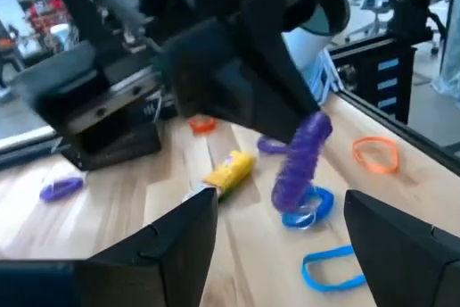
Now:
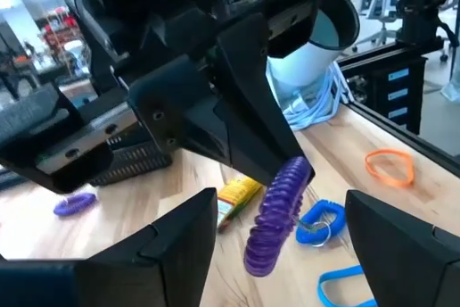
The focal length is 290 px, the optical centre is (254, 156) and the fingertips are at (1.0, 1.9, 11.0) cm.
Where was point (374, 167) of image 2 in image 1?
[361, 154]
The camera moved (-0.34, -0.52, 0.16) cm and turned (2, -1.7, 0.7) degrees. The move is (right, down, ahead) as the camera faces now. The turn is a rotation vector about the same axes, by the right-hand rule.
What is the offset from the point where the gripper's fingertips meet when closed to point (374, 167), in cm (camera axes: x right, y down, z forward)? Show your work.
In image 1: (361, 154)
Lens distortion: small
Corrected for the turn = (361, 154) rotated by (-2, 1.7, -0.7) degrees = (371, 163)
Parallax in y = 163 − 167 = -4 px, too small to triangulate
Estimated depth ≈ 33.0 cm
Right of the camera = (x − centre x) × depth ÷ focal length = (374 − 254) × 33.0 ÷ 290 = 13.7 cm
Down from the camera = (y − centre y) × depth ÷ focal length = (167 − 156) × 33.0 ÷ 290 = 1.3 cm
Offset = (right, down, depth) − fingertips = (13.7, 1.3, 33.0) − (1.0, 1.9, 11.0) = (12.7, -0.6, 22.0) cm
Between the fingers? no
